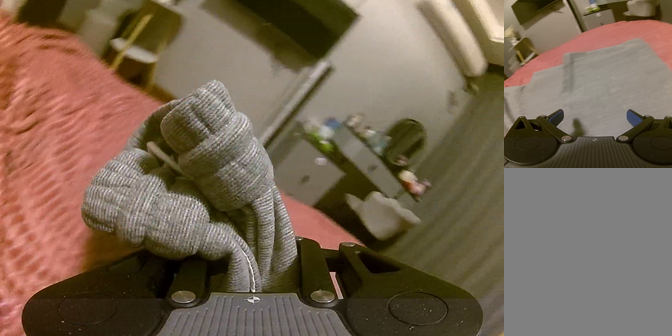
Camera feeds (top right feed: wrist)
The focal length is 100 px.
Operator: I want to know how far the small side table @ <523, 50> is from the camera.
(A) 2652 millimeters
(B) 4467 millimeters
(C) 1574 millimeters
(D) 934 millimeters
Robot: (C)
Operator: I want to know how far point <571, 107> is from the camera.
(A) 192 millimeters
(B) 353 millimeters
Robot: (A)
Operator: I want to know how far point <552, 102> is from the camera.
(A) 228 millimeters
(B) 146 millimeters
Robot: (A)
